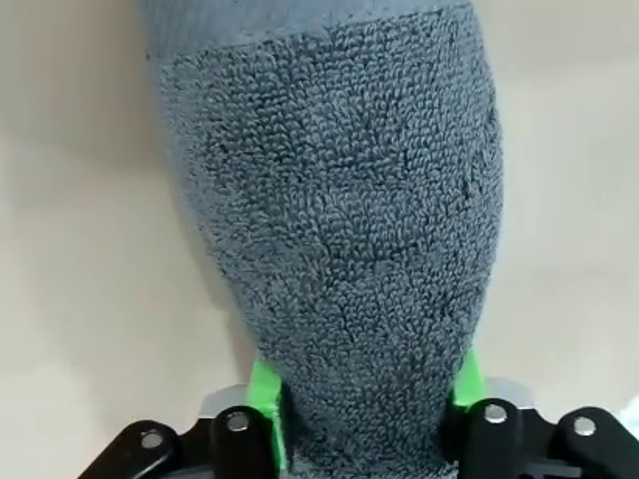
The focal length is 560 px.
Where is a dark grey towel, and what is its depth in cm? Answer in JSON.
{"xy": [328, 235], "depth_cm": 10.6}
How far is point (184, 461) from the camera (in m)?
0.10
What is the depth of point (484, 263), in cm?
11.9
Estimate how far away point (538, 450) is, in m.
0.10
